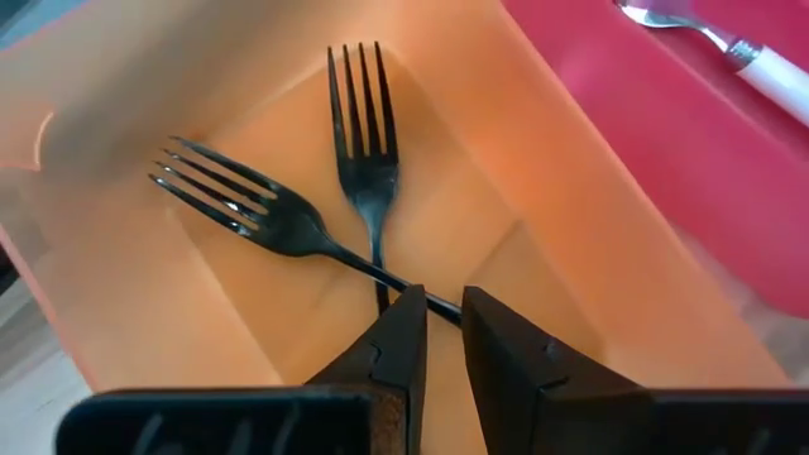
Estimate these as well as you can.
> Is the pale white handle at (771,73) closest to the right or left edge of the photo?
Right
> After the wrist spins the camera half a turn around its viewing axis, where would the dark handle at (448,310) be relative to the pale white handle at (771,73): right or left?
Right
